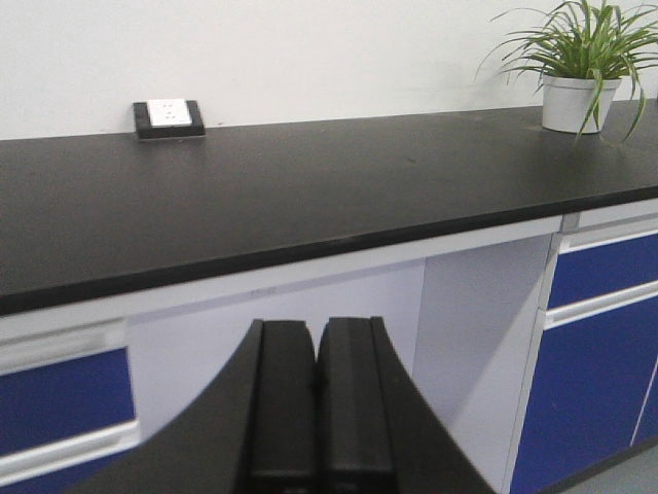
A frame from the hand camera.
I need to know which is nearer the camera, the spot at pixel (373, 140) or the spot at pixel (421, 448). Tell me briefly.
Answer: The spot at pixel (421, 448) is closer.
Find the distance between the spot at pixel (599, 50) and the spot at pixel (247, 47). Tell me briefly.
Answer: Roughly 79.4cm.
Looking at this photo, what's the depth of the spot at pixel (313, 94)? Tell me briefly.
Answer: 126.9cm, roughly.
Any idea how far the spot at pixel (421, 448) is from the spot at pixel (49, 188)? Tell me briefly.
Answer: About 80.0cm apart.
